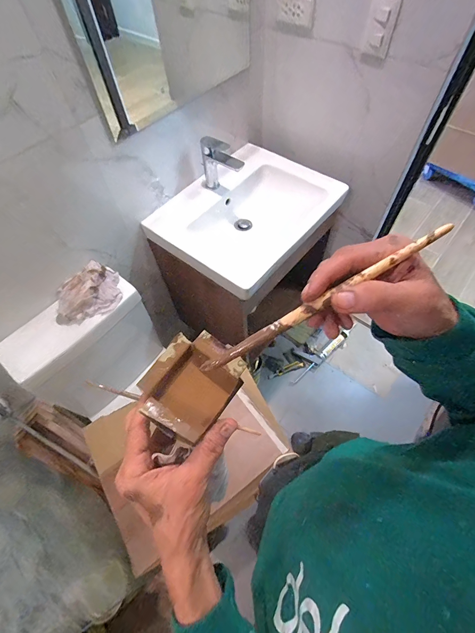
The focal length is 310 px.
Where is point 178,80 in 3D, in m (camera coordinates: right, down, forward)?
(-0.246, -0.979, 1.271)

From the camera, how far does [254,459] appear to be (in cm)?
90.5

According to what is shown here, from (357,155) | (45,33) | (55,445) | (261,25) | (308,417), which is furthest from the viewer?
(308,417)

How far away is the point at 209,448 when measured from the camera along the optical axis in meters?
0.26

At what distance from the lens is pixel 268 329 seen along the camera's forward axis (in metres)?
0.24

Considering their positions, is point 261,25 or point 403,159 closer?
point 261,25

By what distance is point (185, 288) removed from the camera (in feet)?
3.93

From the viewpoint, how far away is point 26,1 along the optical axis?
1.677ft

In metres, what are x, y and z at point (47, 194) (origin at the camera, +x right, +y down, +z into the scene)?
(-0.443, -0.284, 0.718)

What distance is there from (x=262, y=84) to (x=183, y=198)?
0.49 meters

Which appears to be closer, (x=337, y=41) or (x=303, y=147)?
(x=337, y=41)

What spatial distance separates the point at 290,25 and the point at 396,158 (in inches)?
20.83

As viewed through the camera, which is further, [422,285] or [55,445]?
[55,445]

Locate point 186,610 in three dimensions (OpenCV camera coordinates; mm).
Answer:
(-42, 241, 251)

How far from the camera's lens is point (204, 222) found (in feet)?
3.55

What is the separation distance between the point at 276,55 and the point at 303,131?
0.864 feet

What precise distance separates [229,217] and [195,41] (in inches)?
26.39

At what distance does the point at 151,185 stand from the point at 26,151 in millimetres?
360

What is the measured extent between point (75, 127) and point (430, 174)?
2471 mm

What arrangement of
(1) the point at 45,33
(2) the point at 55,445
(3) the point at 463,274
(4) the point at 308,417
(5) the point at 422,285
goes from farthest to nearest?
(3) the point at 463,274
(4) the point at 308,417
(2) the point at 55,445
(1) the point at 45,33
(5) the point at 422,285

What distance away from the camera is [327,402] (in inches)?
62.66

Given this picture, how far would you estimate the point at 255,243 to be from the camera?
3.713 feet

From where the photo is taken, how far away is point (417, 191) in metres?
2.31
